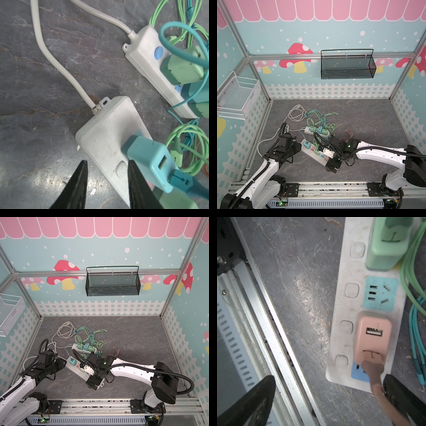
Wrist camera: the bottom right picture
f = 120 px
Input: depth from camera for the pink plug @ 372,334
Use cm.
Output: 10 cm or so.
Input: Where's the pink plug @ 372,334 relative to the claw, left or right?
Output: Right, no doubt.
